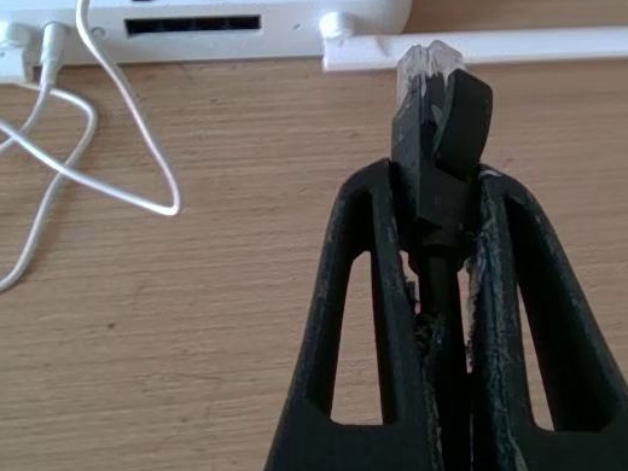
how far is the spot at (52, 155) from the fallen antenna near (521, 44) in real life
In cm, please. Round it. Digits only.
20

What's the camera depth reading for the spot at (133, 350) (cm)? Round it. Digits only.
28

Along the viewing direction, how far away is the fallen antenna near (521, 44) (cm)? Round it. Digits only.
33

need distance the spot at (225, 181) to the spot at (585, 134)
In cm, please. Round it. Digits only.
15

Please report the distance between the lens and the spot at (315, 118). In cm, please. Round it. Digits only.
33

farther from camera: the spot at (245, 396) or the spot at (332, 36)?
spot at (332, 36)

